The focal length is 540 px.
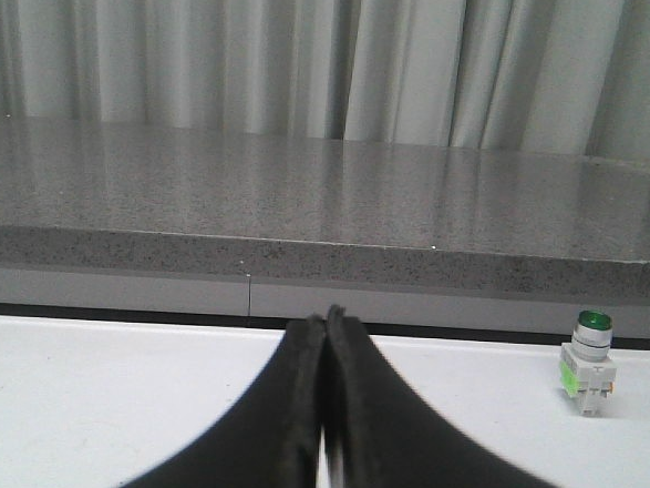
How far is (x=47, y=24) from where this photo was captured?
3.480 ft

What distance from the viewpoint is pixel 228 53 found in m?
1.09

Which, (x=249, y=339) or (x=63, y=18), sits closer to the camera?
(x=249, y=339)

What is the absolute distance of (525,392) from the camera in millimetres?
473

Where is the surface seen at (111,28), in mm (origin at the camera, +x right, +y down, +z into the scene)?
(-413, -417, 1046)

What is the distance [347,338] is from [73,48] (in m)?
1.19

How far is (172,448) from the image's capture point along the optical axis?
382 mm

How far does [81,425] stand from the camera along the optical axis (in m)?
0.40

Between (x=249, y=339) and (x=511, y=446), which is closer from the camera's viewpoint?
(x=511, y=446)

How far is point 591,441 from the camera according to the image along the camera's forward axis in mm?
416

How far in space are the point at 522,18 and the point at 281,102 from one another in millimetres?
493

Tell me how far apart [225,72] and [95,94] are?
10.65 inches

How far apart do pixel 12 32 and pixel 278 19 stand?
0.52 meters

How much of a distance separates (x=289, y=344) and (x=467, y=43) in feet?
3.55

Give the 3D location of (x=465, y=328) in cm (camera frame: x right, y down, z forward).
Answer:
(14.2, 8.5, 55.3)

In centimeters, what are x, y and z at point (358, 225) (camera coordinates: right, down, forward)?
(3.5, -1.9, 57.2)

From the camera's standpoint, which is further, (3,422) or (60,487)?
(3,422)

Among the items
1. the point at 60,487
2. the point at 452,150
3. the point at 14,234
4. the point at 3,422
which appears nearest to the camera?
the point at 60,487

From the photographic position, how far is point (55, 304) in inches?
21.38

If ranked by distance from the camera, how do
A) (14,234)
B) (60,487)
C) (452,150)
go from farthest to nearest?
(452,150) > (14,234) > (60,487)

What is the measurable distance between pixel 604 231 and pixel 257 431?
62.1cm

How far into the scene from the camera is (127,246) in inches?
20.17

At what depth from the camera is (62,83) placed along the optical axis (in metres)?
1.11
